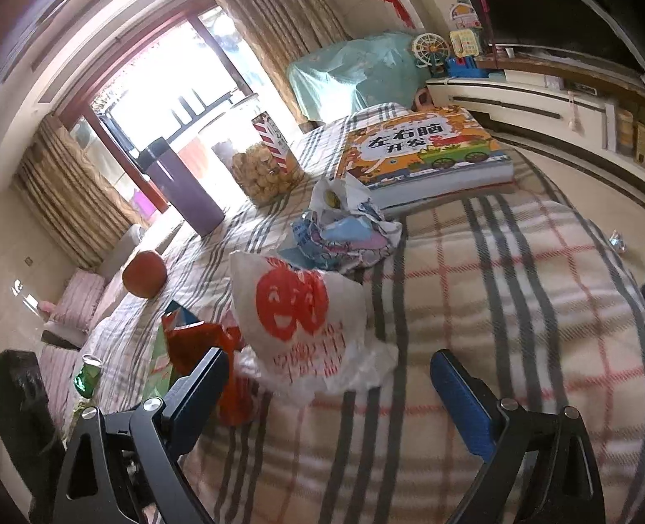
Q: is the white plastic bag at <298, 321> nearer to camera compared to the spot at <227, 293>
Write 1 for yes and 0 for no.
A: 1
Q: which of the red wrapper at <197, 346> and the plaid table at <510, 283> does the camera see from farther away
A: Farther: the red wrapper
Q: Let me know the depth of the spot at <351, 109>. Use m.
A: Looks like 1.456 m.
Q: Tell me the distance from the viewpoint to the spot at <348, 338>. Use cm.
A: Depth: 11.4 cm.
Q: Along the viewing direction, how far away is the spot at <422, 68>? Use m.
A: The spot at <422, 68> sits about 1.230 m away.
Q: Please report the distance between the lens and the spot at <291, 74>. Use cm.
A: The depth is 176.4 cm.
